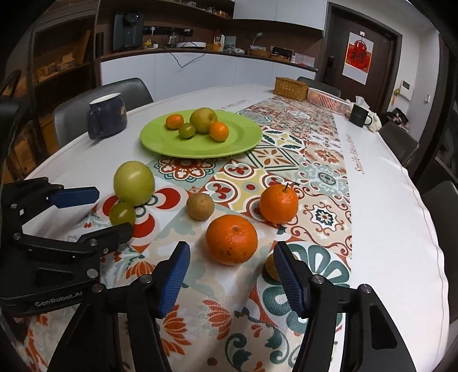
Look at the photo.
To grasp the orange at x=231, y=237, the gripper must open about 3.9cm.
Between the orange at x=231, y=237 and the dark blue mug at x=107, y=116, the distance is 35.0cm.
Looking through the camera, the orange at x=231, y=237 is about 12.4cm away.
